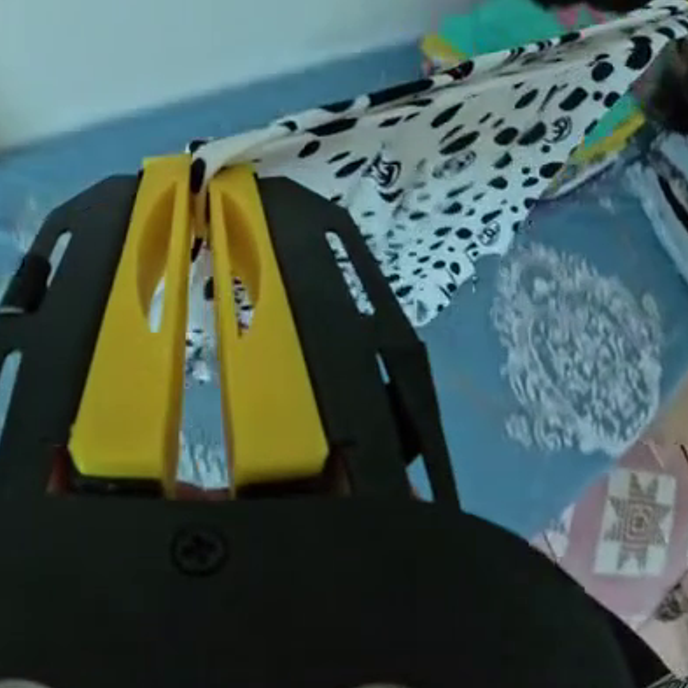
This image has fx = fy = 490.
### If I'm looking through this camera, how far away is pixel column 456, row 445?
99.7 centimeters

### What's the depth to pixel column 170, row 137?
99.4 centimeters

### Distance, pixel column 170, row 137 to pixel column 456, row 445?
90.1 centimeters

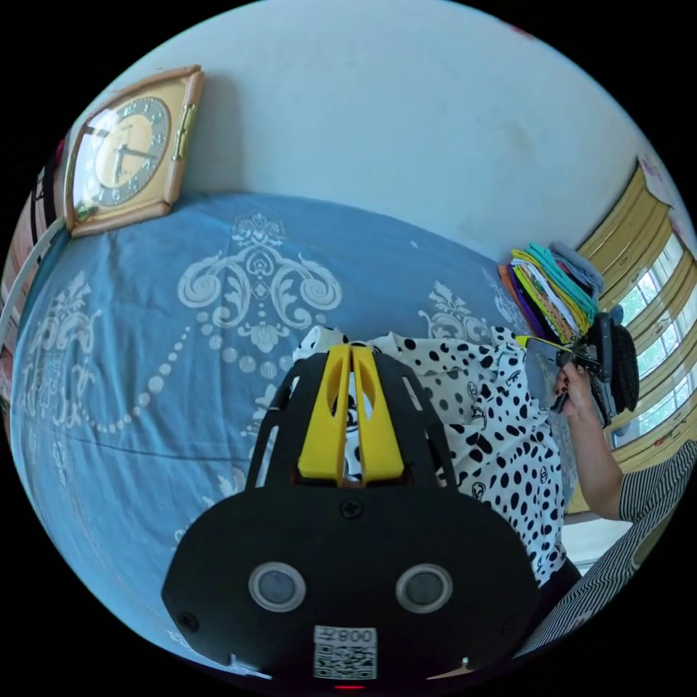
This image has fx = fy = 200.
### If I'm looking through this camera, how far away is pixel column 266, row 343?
34.6 centimeters

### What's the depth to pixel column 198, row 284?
34.4 centimeters

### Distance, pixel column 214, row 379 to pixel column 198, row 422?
7.3 centimeters

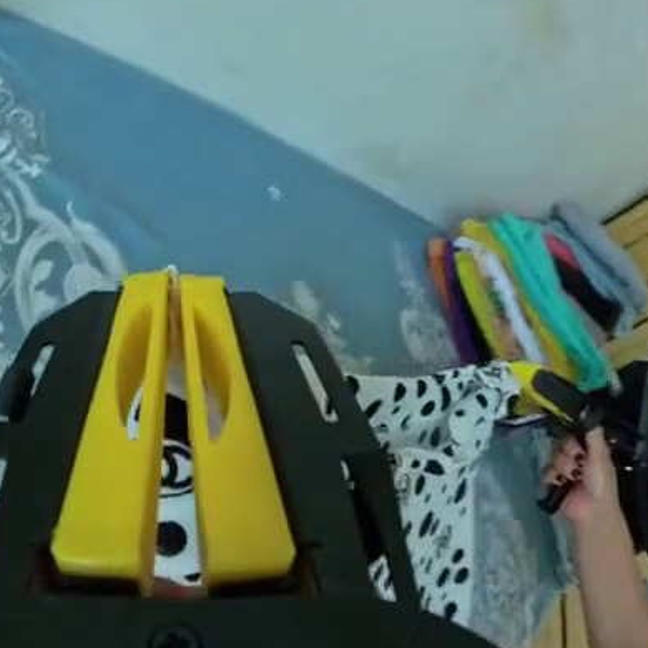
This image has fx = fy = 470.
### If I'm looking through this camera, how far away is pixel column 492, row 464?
134.9 centimeters

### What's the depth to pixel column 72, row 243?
52.0 centimeters

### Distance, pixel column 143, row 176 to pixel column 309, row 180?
54.2 centimeters

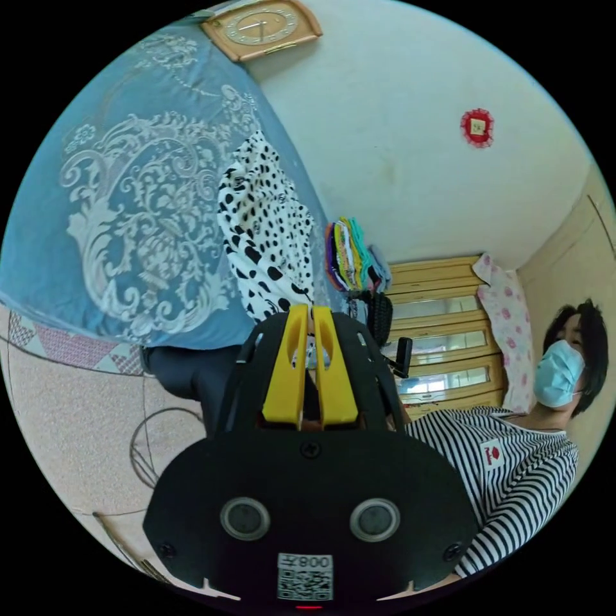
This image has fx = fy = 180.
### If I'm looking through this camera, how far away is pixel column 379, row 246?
235.7 centimeters

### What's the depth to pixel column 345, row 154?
112.6 centimeters

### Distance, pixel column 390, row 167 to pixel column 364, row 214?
64.4 centimeters

